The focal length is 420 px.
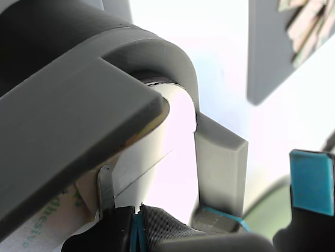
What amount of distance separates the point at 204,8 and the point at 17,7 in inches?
6.43

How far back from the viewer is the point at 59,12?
124 millimetres

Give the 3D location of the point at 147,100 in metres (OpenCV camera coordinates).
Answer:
(-0.004, -0.005, 0.088)

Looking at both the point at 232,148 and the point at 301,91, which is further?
the point at 301,91

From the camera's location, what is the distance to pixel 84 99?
9.0 cm

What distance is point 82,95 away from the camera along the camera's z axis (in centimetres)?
9.1

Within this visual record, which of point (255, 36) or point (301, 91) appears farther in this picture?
point (301, 91)

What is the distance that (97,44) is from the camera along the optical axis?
105 millimetres

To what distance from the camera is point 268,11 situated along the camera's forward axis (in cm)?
32.6

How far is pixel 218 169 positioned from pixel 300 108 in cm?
38.4

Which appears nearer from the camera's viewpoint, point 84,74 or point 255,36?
point 84,74

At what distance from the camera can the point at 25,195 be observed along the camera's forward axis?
0.074 m

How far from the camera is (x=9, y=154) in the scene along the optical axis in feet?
0.267

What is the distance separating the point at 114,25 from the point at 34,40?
0.025 metres

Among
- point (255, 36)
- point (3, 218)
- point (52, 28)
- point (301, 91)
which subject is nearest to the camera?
point (3, 218)

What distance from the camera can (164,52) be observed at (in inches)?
4.62

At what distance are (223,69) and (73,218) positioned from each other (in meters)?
0.234

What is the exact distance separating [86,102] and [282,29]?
1.005ft

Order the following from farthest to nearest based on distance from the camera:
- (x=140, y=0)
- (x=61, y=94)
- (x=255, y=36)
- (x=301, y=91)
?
(x=301, y=91) > (x=255, y=36) > (x=140, y=0) > (x=61, y=94)

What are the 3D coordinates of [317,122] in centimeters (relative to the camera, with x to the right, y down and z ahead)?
(22.3, -0.6, 58.4)

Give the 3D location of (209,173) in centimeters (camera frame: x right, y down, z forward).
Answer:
(1.5, 1.7, 15.1)

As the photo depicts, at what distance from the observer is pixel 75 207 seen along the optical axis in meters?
0.109
